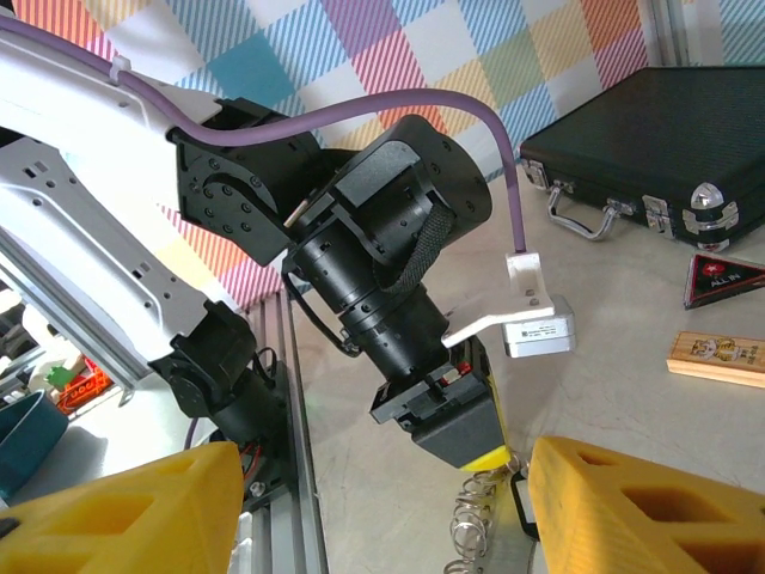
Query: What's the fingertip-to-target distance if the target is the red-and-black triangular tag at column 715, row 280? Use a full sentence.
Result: Measured from the fingertips, the red-and-black triangular tag at column 715, row 280 is 0.38 m away.
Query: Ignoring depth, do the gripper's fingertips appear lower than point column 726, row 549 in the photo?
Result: No.
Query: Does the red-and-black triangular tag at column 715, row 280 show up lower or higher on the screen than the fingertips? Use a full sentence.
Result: In the picture, the red-and-black triangular tag at column 715, row 280 appears higher than the fingertips.
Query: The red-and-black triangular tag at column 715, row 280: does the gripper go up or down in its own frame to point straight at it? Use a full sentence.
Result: For pointing at the red-and-black triangular tag at column 715, row 280, the required vertical shift in the gripper's frame is down.
